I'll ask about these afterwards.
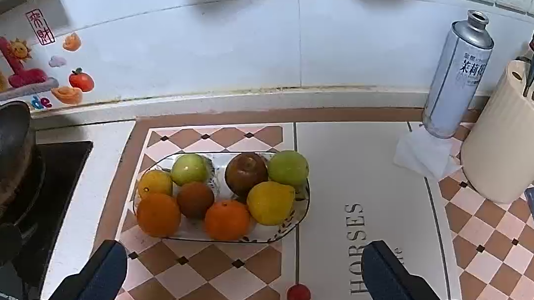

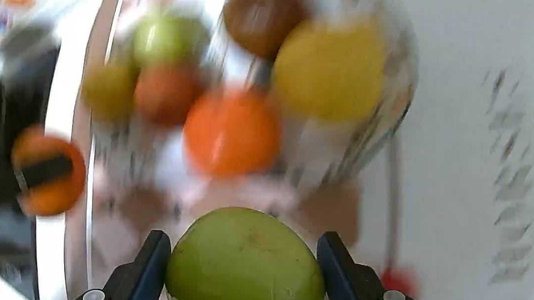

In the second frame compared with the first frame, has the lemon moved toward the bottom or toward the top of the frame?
Toward the top.
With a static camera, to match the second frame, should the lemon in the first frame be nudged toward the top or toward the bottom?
Toward the top.
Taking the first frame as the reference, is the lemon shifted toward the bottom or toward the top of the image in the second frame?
Toward the top.
